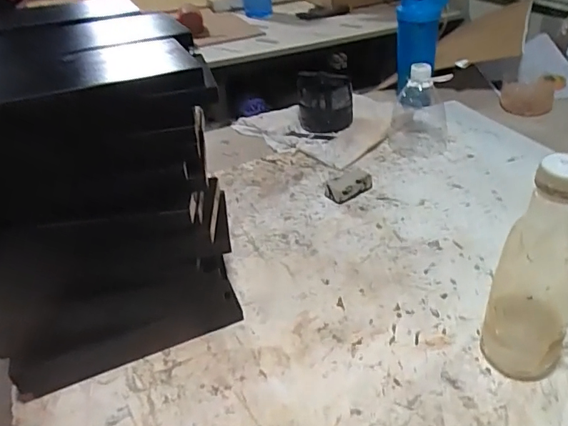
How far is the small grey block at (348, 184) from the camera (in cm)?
74.0
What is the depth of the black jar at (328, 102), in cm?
92.6
